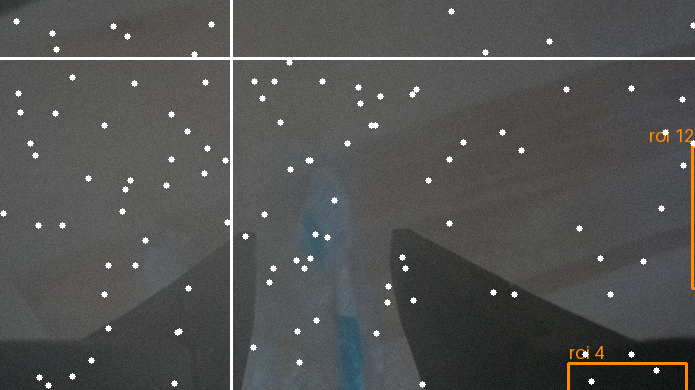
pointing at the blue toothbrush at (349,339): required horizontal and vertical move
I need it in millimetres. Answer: right: 13 mm, down: 65 mm
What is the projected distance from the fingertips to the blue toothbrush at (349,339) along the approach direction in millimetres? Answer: approx. 43 mm
